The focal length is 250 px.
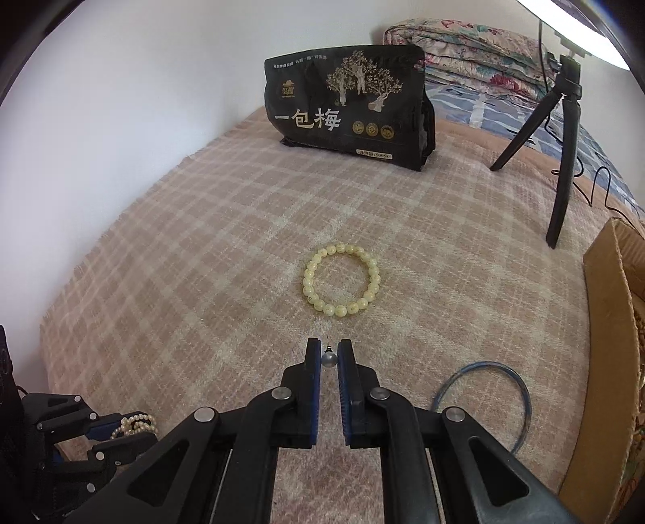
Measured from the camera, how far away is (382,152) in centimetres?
26.0

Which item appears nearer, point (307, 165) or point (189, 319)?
point (189, 319)

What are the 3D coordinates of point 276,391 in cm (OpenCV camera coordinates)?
(-1.7, 3.9, 8.0)

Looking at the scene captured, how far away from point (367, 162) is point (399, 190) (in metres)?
0.069

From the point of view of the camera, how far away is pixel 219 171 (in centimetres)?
32.7

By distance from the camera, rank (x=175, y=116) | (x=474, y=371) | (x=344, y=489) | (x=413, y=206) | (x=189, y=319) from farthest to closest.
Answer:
(x=175, y=116) → (x=413, y=206) → (x=189, y=319) → (x=474, y=371) → (x=344, y=489)

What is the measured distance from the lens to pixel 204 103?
1.228 feet

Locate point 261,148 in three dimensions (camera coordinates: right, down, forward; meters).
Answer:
(-0.102, -0.211, 0.348)

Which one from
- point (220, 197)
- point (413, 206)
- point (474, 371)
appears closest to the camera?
point (474, 371)

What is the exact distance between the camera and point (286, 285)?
0.604ft

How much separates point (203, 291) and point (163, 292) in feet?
0.177

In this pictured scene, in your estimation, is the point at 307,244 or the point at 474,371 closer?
the point at 474,371

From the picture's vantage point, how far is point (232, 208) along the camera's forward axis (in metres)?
0.257

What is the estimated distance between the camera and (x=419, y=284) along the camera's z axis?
167 millimetres

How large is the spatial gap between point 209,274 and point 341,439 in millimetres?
170

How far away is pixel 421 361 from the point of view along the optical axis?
135 mm

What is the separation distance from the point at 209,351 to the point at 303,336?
72 mm

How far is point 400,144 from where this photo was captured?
235mm

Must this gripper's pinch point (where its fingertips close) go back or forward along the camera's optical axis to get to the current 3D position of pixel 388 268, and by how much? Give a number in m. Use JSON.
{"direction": "forward", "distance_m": 0.050}

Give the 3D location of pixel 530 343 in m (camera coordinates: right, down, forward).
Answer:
(0.142, 0.043, 0.123)

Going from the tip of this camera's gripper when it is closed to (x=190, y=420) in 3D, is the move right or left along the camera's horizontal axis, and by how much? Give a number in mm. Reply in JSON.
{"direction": "left", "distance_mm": 44}

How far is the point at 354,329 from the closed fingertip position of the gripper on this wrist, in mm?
32

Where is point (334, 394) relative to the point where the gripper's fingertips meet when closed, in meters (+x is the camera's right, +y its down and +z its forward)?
(0.005, 0.029, 0.004)

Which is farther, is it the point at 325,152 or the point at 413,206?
the point at 325,152

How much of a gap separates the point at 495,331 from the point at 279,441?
0.483ft

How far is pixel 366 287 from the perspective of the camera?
173mm

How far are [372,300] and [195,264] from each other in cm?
16.6
